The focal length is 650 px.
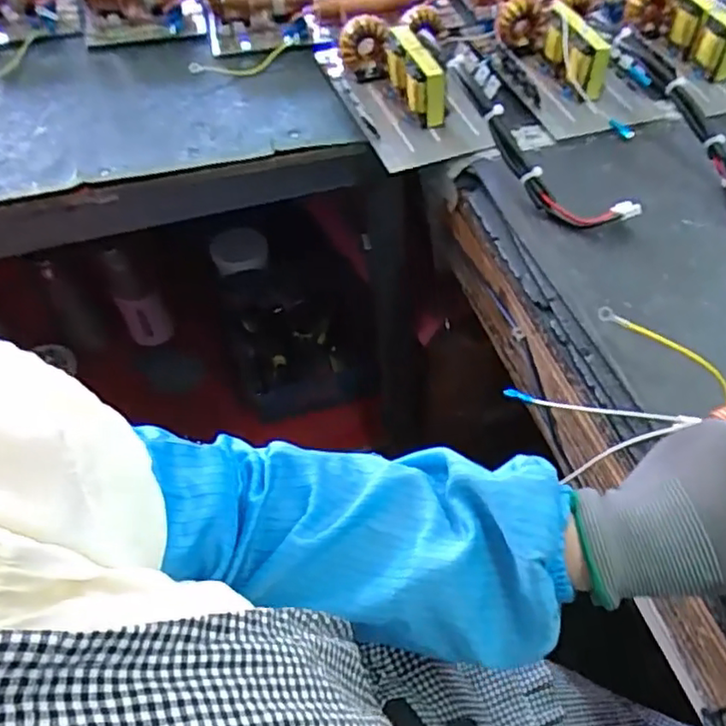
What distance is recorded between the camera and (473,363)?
2.940 ft

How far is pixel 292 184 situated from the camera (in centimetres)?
64.6

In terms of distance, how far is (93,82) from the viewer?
0.73 meters

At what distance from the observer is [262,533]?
0.32m

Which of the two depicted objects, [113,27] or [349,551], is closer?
[349,551]

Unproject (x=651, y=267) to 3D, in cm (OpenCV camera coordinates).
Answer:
(22.6, -7.4, 49.1)

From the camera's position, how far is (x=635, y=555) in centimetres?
28.1

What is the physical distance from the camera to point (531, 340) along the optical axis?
0.52 m

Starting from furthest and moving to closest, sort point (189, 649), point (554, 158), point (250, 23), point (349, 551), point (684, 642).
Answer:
1. point (250, 23)
2. point (554, 158)
3. point (684, 642)
4. point (349, 551)
5. point (189, 649)

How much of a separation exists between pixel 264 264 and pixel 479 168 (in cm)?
63.3

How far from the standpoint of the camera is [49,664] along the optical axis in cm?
16.9

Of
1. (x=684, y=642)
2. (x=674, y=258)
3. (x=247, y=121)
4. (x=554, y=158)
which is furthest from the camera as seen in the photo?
(x=247, y=121)

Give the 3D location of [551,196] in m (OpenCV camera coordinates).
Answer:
(0.158, -0.134, 0.535)

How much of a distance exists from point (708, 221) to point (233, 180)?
1.363ft

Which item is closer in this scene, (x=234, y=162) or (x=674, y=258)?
(x=674, y=258)

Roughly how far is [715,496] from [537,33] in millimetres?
589

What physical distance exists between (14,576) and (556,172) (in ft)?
1.69

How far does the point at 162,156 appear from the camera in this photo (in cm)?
61.4

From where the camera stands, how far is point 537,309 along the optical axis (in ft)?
1.63

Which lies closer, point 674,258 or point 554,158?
point 674,258

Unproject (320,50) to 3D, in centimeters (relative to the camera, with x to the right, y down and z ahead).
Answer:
(-3.6, -31.5, 72.2)

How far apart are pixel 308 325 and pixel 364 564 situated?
2.700ft

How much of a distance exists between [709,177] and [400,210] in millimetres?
288
